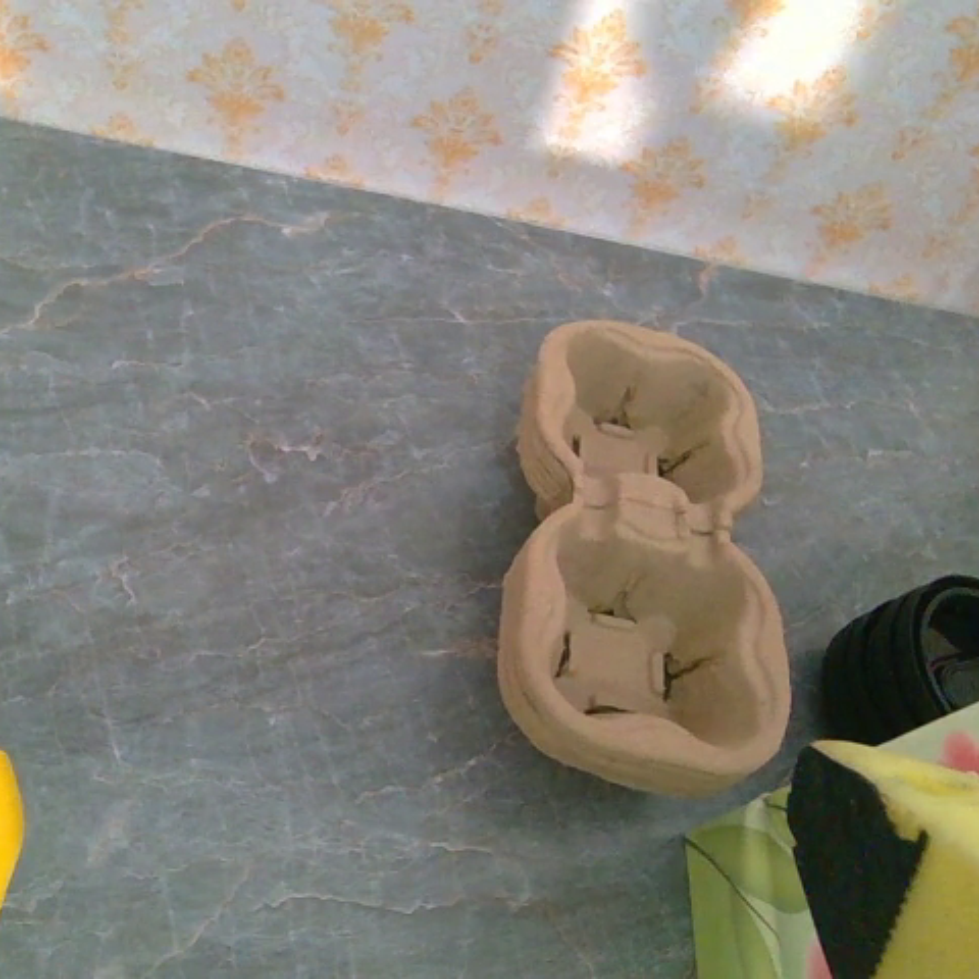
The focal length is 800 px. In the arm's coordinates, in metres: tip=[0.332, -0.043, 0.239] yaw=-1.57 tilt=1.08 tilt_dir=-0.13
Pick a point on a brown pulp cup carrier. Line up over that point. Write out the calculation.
Brown pulp cup carrier: at (643, 592)
Going straight down, the gripper lands at: (249, 962)
Error right in the image ≈ 0.148 m
Error up in the image ≈ 0.135 m
Image right, in the arm's axes = (cos(yaw), sin(yaw)) = (cos(-1.57), sin(-1.57)) = (0.001, -1.000)
Image up, in the arm's axes = (-sin(yaw), cos(yaw)) = (1.000, 0.001)
Move = error right × image right + error up × image up = 0.148 × (0.001, -1.000) + 0.135 × (1.000, 0.001) = (0.135, -0.148) m
New position = tip + move = (0.332, -0.043) + (0.135, -0.148) = (0.467, -0.191) m
Distance to move = √(0.135² + (-0.148)²) = 0.200 m
Already lined up (within 0.02 m)? 0.200 ≥ 0.02, so no
